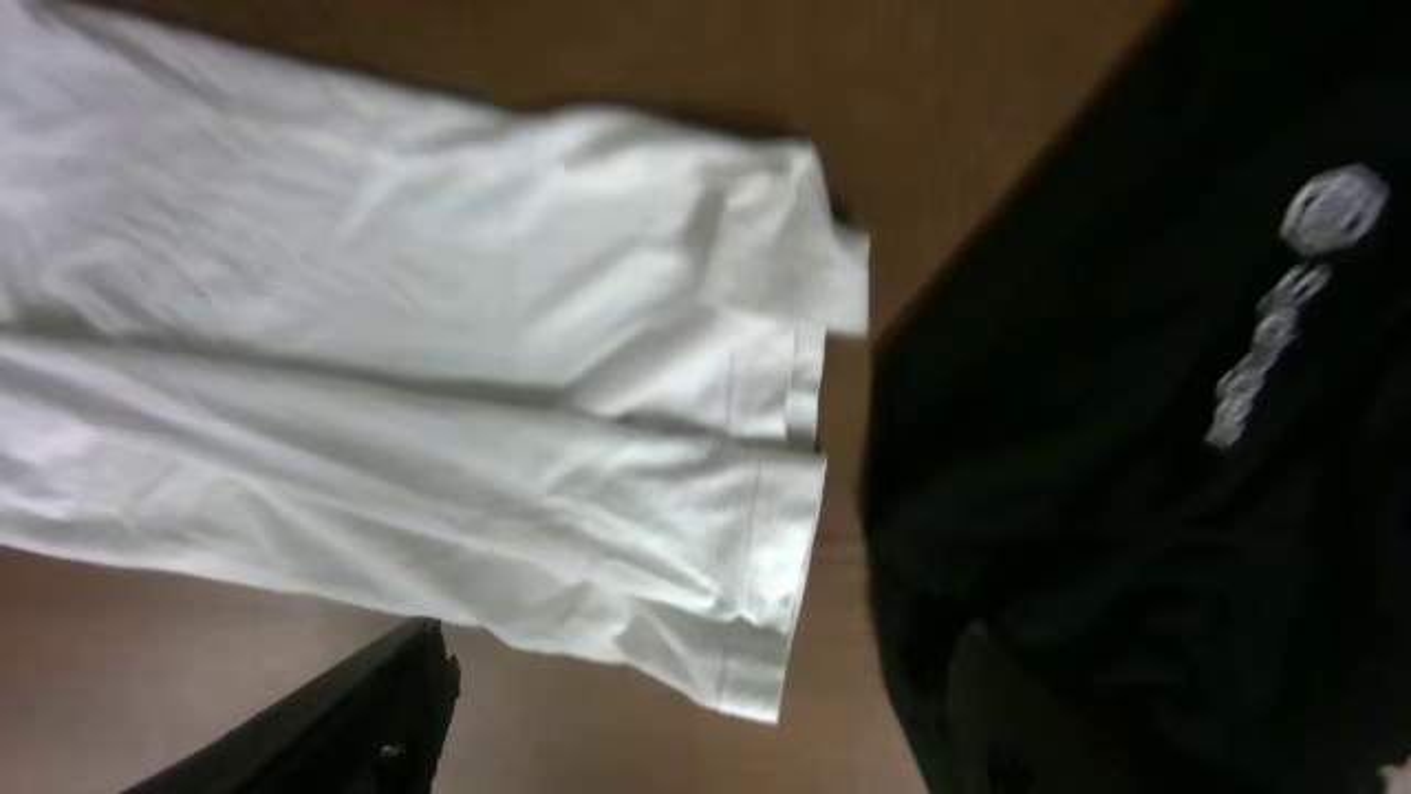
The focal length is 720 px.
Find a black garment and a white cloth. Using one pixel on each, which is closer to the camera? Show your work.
Black garment: at (1182, 572), depth ~ 25.5 cm
White cloth: at (413, 323), depth ~ 32.9 cm
Compare the depths: 25.5 < 32.9
Closer to the camera: black garment
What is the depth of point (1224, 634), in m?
0.253
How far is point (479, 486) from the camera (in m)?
0.316
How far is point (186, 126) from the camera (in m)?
0.338
